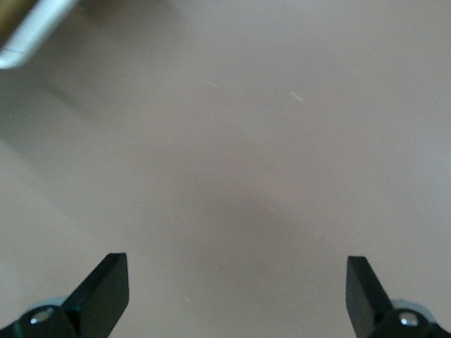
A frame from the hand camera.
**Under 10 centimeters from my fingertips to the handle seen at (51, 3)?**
no

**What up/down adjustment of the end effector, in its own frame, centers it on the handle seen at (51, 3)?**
up 14.4 centimeters

